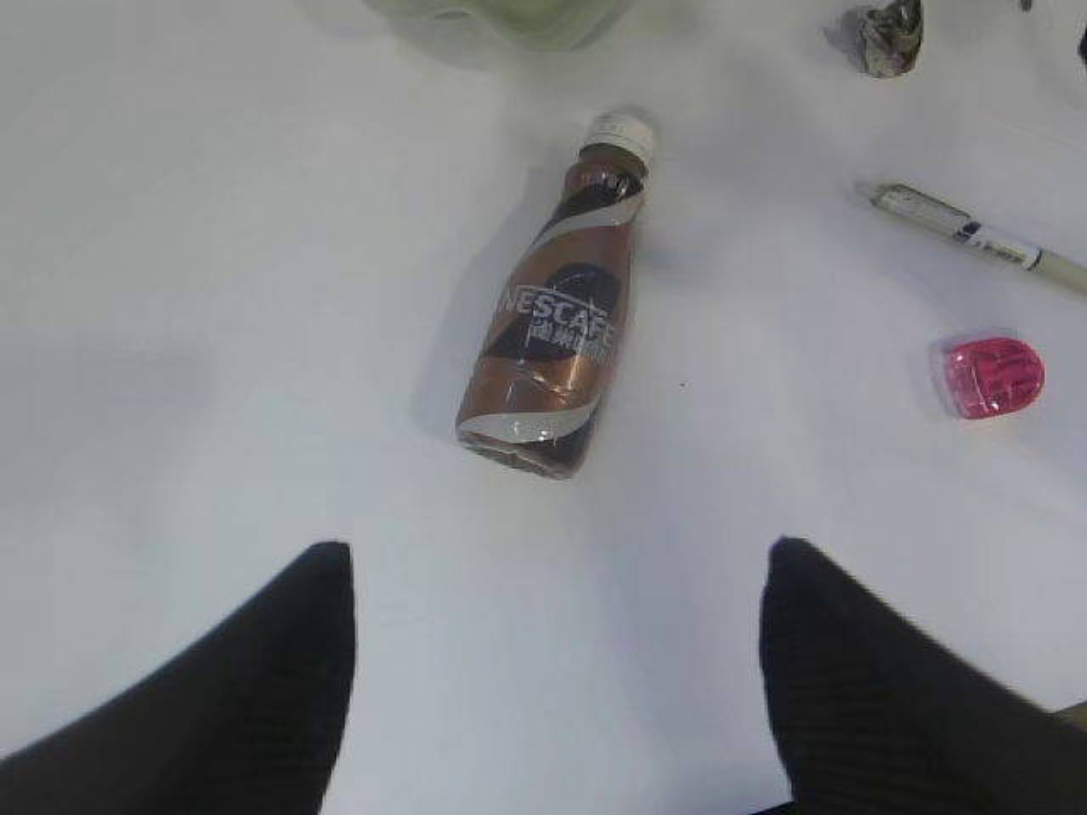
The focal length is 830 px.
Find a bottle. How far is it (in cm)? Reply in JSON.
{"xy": [537, 389], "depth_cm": 33.8}
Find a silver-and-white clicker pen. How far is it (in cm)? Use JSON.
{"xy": [895, 199], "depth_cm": 41.8}
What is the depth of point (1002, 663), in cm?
39.8
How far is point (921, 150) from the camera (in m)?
0.43
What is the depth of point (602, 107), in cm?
42.3
